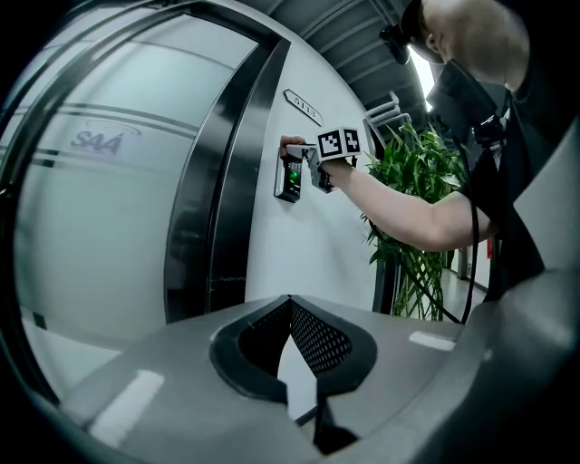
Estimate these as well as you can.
Seen from the camera, of the access keypad located at (293, 178) and the spot at (364, 170) the further one is the spot at (364, 170).
The z-distance from the camera to the spot at (331, 272) is twenty-two inches.
The camera is separated from the spot at (333, 257) by twenty-three inches.
The distance from the camera to the spot at (366, 284) comes out to thirty-three inches.
Measured point to point, the access keypad located at (293, 178) and the spot at (233, 191) are eight inches apart.
The camera's distance to the spot at (323, 252) is greater than its distance to the spot at (178, 256) by eleven inches.
